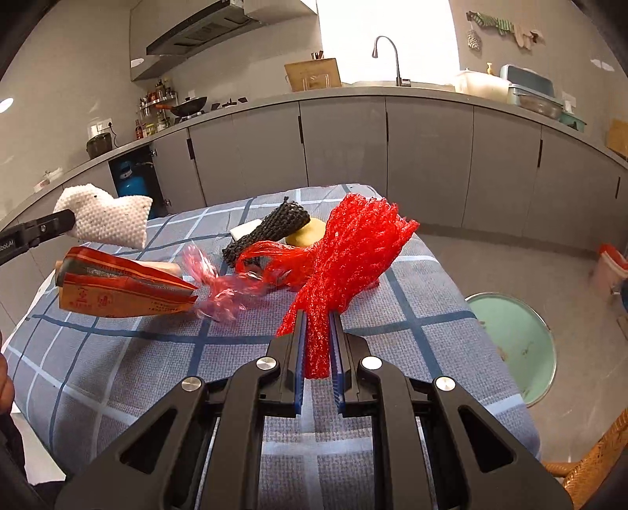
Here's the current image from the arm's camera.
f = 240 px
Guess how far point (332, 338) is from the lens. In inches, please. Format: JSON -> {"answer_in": 3.8}
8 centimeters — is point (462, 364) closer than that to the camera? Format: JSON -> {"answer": false}
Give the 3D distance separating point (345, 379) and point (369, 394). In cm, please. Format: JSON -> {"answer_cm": 0.9}
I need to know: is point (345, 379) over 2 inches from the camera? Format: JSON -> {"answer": true}
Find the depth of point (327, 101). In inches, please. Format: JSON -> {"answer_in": 39.1}
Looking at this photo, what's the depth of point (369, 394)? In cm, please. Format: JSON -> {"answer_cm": 6.5}
